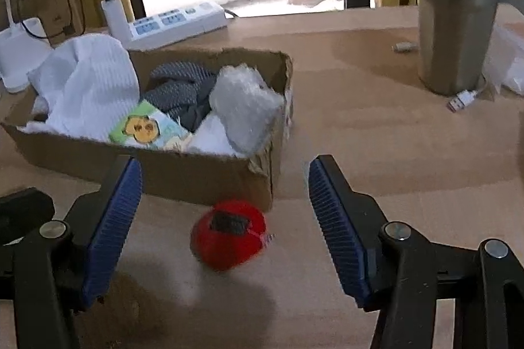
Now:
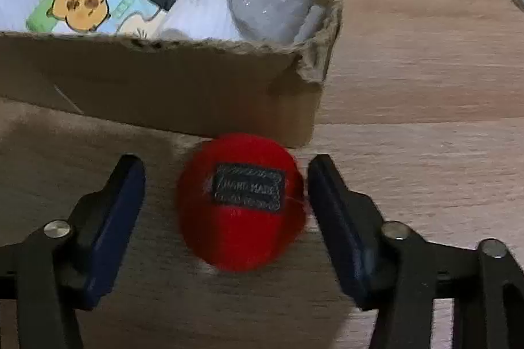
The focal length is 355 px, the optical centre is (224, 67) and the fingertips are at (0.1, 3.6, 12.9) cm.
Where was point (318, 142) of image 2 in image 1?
[276, 208]
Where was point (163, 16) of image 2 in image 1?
[191, 137]
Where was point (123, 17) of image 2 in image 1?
[168, 136]
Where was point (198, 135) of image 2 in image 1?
[207, 205]
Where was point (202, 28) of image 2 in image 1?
[211, 145]
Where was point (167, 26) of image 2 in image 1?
[192, 144]
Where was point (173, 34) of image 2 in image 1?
[195, 150]
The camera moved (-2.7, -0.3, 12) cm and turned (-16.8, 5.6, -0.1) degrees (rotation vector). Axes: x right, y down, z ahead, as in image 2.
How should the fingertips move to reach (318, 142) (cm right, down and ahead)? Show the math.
In image 1: (276, 208)
Lens distortion: small
With the camera's turn undone = (276, 208) rotated by (16.8, -5.6, 0.1) degrees = (238, 96)
Shift in x = 238 − 318 = -80 px
Pixels from centre = 238 − 224 = 14 px
Depth = (focal length × move right − pixels from centre × move ahead) / shift = (355 × (-2.7) − 14 × 12) / (-80) = (-958.5 − 168) / (-80) = -1126.5 / (-80) = 14.1 cm
Right of the camera ≈ 3.9 cm
Down from the camera ≈ 3.1 cm
Offset = (right, down, depth) − fingertips = (3.9, 3.1, 14.1) − (0.1, 3.6, 12.9) = (3.8, -0.5, 1.2) cm
Between the fingers? maybe
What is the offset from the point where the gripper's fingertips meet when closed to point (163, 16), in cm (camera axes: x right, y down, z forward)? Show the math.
In image 1: (191, 137)
Lens distortion: too large to triangulate
Estimated depth ≈ 16.5 cm
Right of the camera = (x − centre x) × depth / focal length = (163 − 224) × 16.5 / 355 = -2.8 cm
Down from the camera = (y − centre y) × depth / focal length = (16 − 67) × 16.5 / 355 = -2.4 cm
Offset = (right, down, depth) − fingertips = (-2.8, -2.4, 16.5) − (0.1, 3.6, 12.9) = (-2.9, -6.0, 3.6) cm
Between the fingers? no
